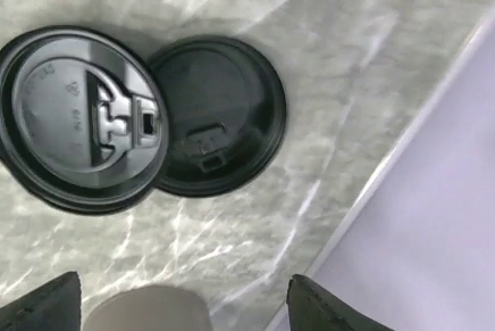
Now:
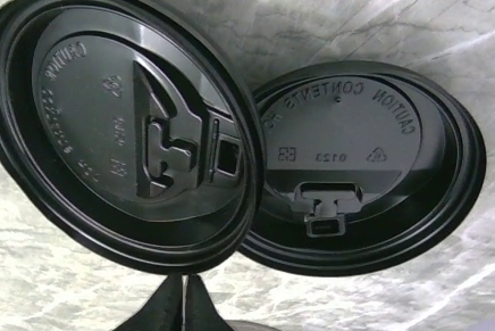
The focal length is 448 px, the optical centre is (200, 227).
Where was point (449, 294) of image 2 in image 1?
[294, 222]
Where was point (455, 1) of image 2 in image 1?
[229, 5]
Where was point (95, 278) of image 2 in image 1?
[26, 263]
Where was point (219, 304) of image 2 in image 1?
[132, 270]
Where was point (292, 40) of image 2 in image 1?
[146, 34]
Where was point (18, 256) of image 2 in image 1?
out of view
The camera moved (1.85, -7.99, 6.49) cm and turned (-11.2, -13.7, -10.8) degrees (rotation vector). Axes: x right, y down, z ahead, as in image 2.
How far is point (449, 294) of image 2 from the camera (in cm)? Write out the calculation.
Same point in image 1: (294, 222)
Lens distortion: small
Without the rotation = (294, 222) rotated by (11.2, 13.7, 10.8) degrees = (425, 160)
Shift in y = 160 − 294 = -134 px
Pixels from centre = 160 − 227 = -67 px
Depth = (focal length × move down − pixels from centre × move ahead) / shift = (448 × (-7.99) − (-67) × 6.49) / (-134) = (-3579.52 − (-434.83)) / (-134) = -3144.69 / (-134) = 23.5 cm
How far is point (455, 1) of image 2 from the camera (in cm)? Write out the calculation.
Same point in image 1: (229, 5)
Lens distortion: small
Without the rotation = (229, 5) rotated by (11.2, 13.7, 10.8) degrees = (412, -113)
Shift in y = -113 − 1 = -114 px
Pixels from centre = -113 − 227 = -340 px
Depth = (focal length × move down − pixels from centre × move ahead) / shift = (448 × (-7.99) − (-340) × 6.49) / (-114) = (-3579.52 − (-2206.6)) / (-114) = -1372.92 / (-114) = 12.0 cm
